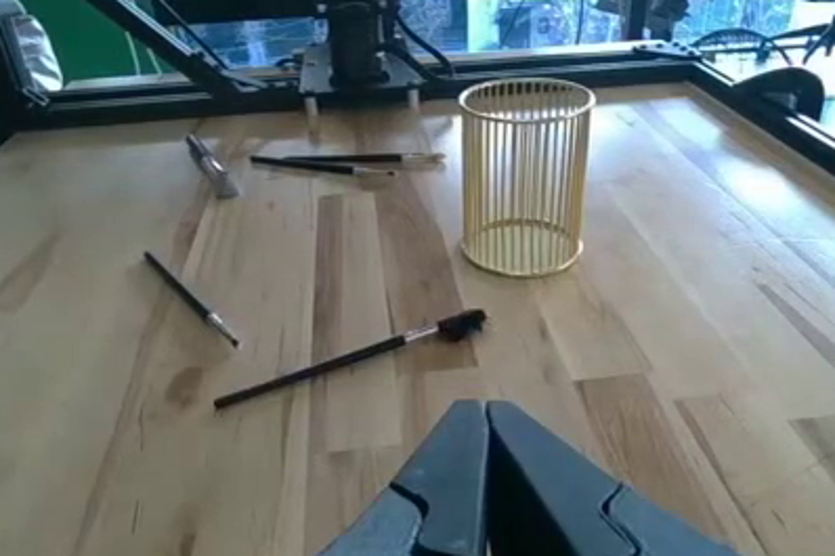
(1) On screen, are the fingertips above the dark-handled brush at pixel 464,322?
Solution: No.
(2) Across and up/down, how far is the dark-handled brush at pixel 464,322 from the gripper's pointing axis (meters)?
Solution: Right 0.010 m / down 0.081 m.
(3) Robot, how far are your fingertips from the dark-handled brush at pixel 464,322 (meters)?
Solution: 0.267 m.
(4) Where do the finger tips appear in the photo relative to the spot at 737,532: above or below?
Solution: Above.
